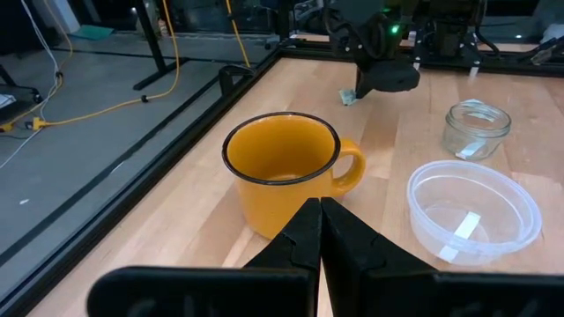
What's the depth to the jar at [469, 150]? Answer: It's roughly 373 mm from the lens.
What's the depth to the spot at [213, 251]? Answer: It's roughly 294 mm from the lens.
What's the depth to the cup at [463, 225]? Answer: It's roughly 293 mm from the lens.
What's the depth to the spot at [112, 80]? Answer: It's roughly 2794 mm from the lens.
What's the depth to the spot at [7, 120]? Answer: It's roughly 2300 mm from the lens.
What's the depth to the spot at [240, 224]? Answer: It's roughly 319 mm from the lens.
